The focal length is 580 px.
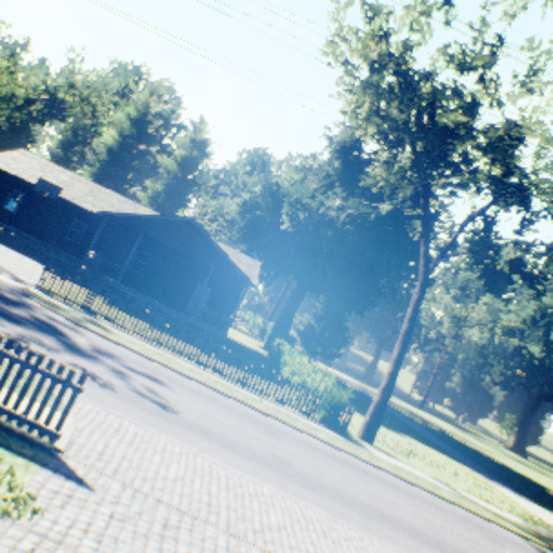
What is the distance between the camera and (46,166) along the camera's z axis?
44290 mm

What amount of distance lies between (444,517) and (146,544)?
1426cm

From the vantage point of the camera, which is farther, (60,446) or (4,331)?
(4,331)

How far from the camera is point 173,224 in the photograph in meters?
36.9

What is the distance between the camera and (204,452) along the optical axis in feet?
45.6

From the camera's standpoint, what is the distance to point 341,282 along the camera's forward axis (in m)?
51.0

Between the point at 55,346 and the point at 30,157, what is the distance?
32.6 meters

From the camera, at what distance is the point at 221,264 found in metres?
37.2

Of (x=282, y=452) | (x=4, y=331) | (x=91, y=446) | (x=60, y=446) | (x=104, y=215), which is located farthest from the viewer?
(x=104, y=215)

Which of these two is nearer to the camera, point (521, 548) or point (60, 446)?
point (60, 446)

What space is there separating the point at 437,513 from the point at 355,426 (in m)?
12.1

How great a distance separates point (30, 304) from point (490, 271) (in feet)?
72.5

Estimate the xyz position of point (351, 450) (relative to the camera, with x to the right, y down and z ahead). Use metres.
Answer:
(2.81, 6.51, 23.52)

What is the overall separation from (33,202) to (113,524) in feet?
121

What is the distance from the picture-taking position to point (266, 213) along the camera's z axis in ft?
178

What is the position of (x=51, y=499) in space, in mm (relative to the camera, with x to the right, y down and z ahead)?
(-3115, 2998, 8281)

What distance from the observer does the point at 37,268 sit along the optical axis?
109 ft

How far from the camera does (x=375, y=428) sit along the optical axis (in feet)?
93.3

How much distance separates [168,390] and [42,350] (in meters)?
4.28

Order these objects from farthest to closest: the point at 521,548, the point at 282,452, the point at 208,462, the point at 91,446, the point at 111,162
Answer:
the point at 111,162 → the point at 521,548 → the point at 282,452 → the point at 208,462 → the point at 91,446

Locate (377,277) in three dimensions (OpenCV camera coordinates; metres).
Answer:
(9.07, -0.25, 54.22)

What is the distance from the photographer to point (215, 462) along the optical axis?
44.3 feet

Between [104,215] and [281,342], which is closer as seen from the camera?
[104,215]
